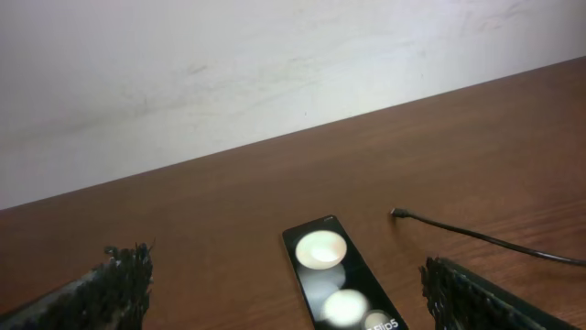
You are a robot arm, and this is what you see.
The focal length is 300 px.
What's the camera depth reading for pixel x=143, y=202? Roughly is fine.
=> about 0.51 m
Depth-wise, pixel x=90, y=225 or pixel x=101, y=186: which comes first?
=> pixel x=90, y=225
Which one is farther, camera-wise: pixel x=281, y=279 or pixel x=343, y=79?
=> pixel x=343, y=79
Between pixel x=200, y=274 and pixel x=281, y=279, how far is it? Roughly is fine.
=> about 0.10 m
